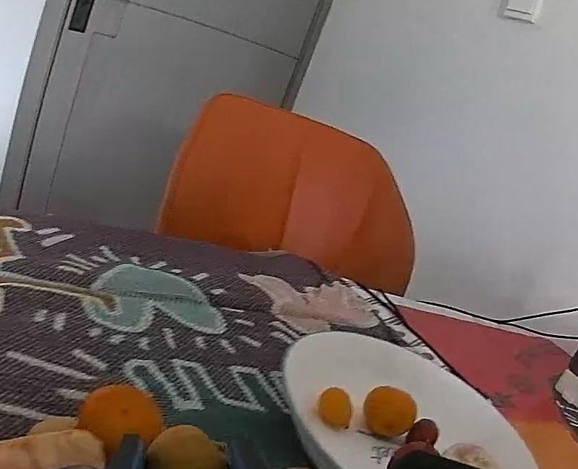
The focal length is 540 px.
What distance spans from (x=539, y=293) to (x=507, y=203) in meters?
0.208

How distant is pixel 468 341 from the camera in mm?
669

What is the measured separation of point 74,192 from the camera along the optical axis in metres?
1.648

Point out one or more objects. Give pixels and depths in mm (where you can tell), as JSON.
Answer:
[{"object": "grey door", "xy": [190, 11], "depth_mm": 1597}, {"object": "peeled citrus", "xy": [31, 463]}, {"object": "orange chair", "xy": [288, 195], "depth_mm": 910}, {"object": "brownish-yellow round fruit", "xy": [187, 465], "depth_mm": 121}]

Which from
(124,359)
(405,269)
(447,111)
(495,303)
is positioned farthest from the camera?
(447,111)

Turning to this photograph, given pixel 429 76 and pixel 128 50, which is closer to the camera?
pixel 429 76

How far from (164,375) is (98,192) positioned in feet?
4.863

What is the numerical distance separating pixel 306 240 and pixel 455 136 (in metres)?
0.555

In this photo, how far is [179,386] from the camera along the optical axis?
319 millimetres

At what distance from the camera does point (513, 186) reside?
1083 mm

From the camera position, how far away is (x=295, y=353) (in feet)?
1.139

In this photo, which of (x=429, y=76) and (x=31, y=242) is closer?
(x=31, y=242)

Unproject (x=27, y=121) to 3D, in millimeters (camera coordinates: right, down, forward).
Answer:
(-776, -372, 1490)

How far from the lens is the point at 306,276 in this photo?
0.609m

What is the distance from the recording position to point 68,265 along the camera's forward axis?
1.308 feet

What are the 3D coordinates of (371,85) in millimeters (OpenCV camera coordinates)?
(251, -441, 1545)

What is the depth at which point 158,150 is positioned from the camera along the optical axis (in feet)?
5.683

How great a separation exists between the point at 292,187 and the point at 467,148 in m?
0.524
